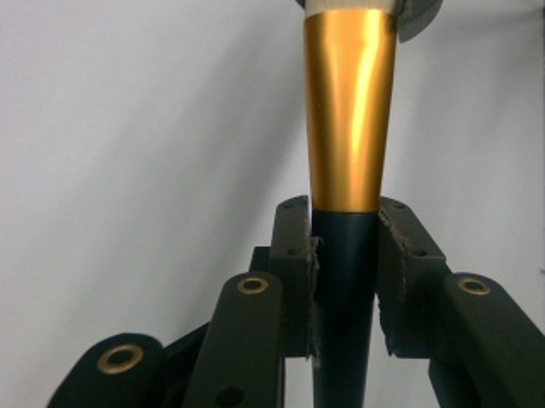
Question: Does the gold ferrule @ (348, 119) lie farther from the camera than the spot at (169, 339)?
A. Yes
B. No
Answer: B

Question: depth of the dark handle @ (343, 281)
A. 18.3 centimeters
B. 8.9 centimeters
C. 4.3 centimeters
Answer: B

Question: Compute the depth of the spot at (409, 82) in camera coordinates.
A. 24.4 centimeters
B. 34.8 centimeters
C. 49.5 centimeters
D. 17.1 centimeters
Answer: A

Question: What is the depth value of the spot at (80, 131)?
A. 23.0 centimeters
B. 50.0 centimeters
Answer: A

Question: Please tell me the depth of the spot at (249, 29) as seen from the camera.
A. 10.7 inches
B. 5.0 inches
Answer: A

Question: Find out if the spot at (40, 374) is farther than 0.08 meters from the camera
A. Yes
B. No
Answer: A

